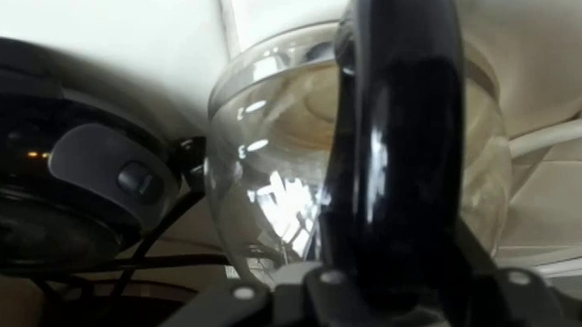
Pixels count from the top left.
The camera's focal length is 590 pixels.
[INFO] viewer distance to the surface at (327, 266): 5 inches
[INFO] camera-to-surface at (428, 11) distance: 6 inches
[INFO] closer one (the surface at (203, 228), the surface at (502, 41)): the surface at (502, 41)
